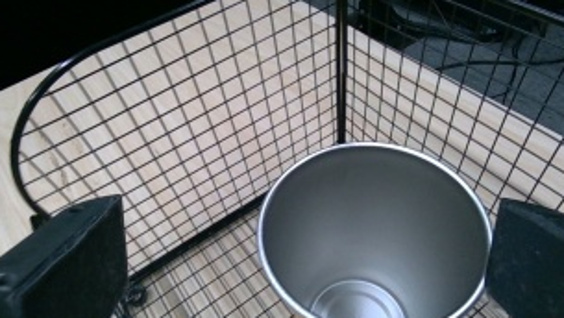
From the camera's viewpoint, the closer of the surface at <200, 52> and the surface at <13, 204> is the surface at <13, 204>.
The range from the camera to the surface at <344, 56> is 0.26 m.
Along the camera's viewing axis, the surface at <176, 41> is 0.47 m out.
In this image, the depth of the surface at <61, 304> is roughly 0.06 m.
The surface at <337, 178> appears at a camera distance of 0.19 m.
